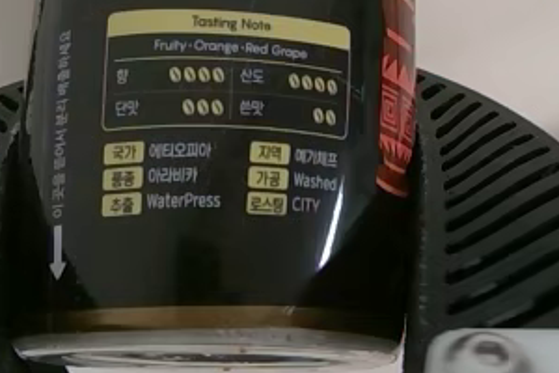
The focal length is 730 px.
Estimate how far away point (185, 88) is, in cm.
8.9
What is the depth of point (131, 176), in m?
0.09
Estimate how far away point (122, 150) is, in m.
0.09
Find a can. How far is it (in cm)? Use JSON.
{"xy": [218, 127], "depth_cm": 8.9}
